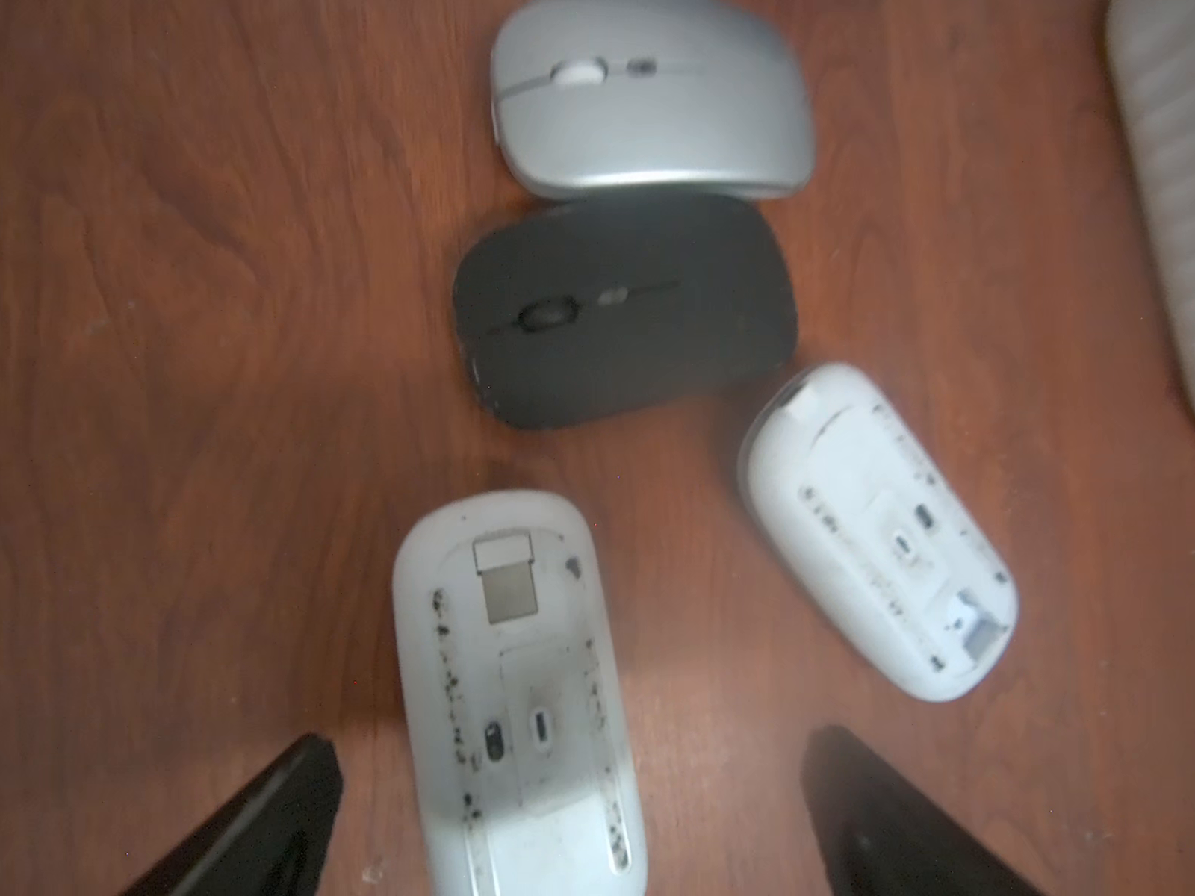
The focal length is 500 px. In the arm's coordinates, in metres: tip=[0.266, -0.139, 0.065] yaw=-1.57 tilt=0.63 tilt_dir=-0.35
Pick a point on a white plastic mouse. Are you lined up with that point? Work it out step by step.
White plastic mouse: at (531, 816)
Spot straight below the gripper: (552, 698)
Gap right in the picture ≈ -0.005 m
Gap up in the picture ≈ -0.023 m
Picture right, in the arm's axes = (cos(yaw), sin(yaw)) = (cos(-1.57), sin(-1.57)) = (0.001, -1.000)
Picture up, in the arm's axes = (-sin(yaw), cos(yaw)) = (1.000, 0.001)
Move = gap right × picture right + gap up × picture up = -0.005 × (0.001, -1.000) + (-0.023) × (1.000, 0.001) = (-0.023, 0.005) m
Target = tip + move = (0.266, -0.139) + (-0.023, 0.005) = (0.243, -0.134) m
Distance to move = √((-0.023)² + 0.005²) = 0.024 m
Lined up (within 0.02 m)? 0.024 ≥ 0.02, so no
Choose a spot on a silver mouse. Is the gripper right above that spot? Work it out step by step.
Silver mouse: at (650, 91)
Spot straight below the gripper: (552, 698)
Gap right in the picture ≈ 0.028 m
Gap up in the picture ≈ 0.155 m
Picture right, in the arm's axes = (cos(yaw), sin(yaw)) = (cos(-1.57), sin(-1.57)) = (0.001, -1.000)
Picture up, in the arm's axes = (-sin(yaw), cos(yaw)) = (1.000, 0.001)
Move = gap right × picture right + gap up × picture up = 0.028 × (0.001, -1.000) + 0.155 × (1.000, 0.001) = (0.155, -0.028) m
Target = tip + move = (0.266, -0.139) + (0.155, -0.028) = (0.421, -0.167) m
Distance to move = √(0.155² + (-0.028)²) = 0.158 m
Lined up (within 0.02 m)? 0.158 ≥ 0.02, so no
